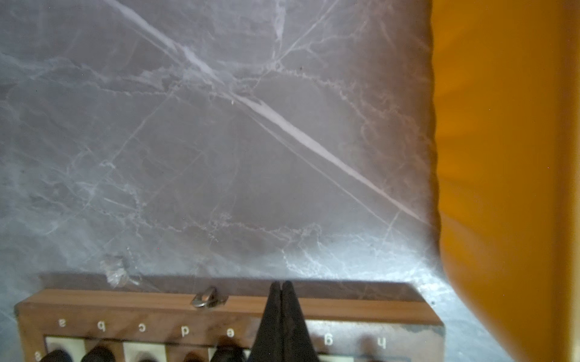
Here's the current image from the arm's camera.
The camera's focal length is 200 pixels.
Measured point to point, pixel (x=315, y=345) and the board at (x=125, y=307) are 4 inches apart.
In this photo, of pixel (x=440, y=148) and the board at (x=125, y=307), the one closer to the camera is pixel (x=440, y=148).
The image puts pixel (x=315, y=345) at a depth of 4 inches.
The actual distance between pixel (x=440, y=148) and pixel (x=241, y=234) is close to 4 inches.
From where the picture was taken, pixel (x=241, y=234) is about 5 inches away.
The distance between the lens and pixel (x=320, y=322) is 4 inches.
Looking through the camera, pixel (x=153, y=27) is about 4 inches away.
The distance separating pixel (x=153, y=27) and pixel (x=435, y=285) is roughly 8 inches.
